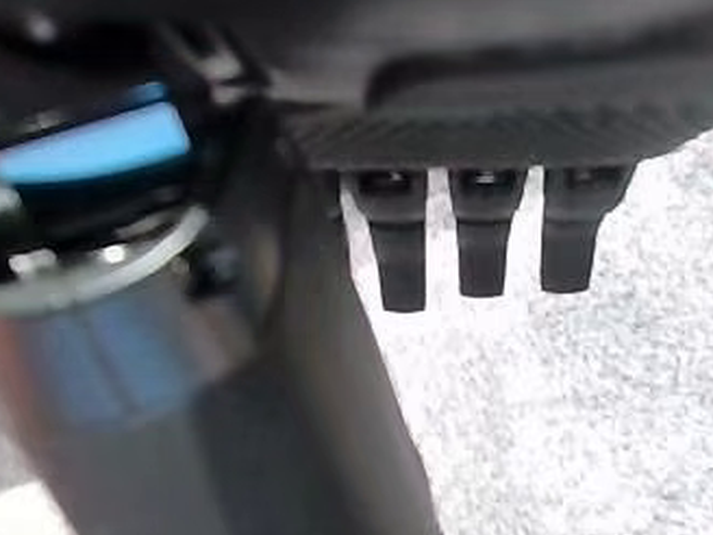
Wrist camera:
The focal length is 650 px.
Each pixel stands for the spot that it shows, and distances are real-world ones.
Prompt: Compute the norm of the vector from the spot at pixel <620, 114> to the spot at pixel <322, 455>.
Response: 4.4 cm

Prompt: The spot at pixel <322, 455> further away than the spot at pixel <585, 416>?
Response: nope

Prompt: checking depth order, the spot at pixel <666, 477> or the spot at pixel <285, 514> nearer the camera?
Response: the spot at pixel <285, 514>

